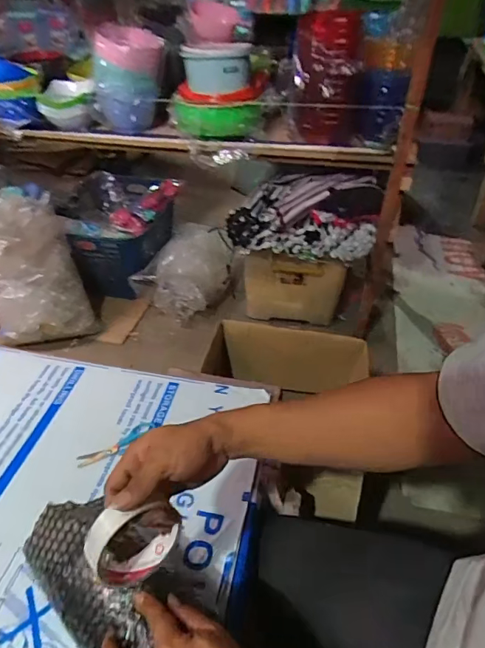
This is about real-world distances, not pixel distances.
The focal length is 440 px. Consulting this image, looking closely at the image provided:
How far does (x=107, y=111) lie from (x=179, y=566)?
112.3cm

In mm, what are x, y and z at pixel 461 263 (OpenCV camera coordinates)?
(966, -268, 1920)

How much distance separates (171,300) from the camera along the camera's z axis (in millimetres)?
1561

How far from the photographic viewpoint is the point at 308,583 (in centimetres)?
56.1

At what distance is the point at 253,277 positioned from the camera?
1.51 meters

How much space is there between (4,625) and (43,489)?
0.17 meters

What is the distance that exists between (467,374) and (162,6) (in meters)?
1.63

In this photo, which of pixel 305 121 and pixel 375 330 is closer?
pixel 305 121

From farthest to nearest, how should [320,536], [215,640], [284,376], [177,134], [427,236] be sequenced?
[427,236], [177,134], [284,376], [320,536], [215,640]

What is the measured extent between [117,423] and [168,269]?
2.965 ft

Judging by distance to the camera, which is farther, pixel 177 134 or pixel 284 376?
pixel 177 134

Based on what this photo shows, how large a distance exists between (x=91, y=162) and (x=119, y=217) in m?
0.96

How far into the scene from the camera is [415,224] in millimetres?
2053

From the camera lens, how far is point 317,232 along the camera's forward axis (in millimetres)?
1275

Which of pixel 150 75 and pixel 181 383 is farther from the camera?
pixel 150 75

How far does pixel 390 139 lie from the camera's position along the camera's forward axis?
1129 mm

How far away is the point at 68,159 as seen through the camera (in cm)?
243.7

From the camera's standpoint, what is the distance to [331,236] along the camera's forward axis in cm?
128.0

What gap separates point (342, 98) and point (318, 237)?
37.2cm

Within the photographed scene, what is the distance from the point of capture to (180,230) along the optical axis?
1.76m

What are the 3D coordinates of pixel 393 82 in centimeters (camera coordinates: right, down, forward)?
(37.2, -59.4, 106.0)

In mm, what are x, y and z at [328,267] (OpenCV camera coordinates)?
(279, -184, 1422)

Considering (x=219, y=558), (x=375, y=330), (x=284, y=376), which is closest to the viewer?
(x=219, y=558)
